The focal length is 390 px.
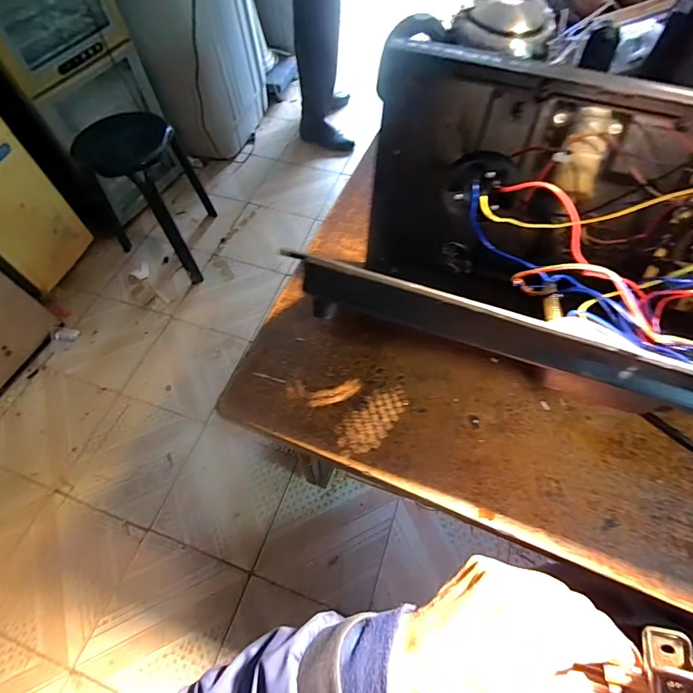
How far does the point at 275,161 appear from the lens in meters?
1.751

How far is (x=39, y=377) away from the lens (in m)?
1.148

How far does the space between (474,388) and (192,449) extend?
3.239 feet

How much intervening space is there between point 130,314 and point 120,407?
32.3 centimetres

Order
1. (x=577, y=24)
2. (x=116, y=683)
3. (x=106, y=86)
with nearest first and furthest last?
(x=116, y=683) < (x=106, y=86) < (x=577, y=24)

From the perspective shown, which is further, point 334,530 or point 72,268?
point 72,268

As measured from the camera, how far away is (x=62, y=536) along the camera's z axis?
0.936 metres

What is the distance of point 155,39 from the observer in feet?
4.269

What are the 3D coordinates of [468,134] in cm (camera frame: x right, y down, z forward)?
(11.9, -20.6, 37.7)

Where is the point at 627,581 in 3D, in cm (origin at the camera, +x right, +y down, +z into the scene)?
(20.3, 17.0, 28.0)

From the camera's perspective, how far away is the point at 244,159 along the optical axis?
171.4cm

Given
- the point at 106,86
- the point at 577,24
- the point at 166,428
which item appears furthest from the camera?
the point at 577,24

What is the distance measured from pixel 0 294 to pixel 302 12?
4.757ft

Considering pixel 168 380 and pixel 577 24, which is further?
pixel 577 24

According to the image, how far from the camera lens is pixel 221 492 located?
3.467ft

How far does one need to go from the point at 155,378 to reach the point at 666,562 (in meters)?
1.234

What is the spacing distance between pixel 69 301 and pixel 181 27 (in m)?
0.978

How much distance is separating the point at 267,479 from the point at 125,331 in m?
0.676

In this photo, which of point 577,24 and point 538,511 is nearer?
point 538,511

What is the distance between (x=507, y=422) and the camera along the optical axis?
33.2 centimetres

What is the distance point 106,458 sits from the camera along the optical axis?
106.8cm

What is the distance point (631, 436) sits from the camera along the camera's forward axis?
1.078 feet

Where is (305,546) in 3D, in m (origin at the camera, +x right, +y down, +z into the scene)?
(-0.105, 0.515, 1.005)
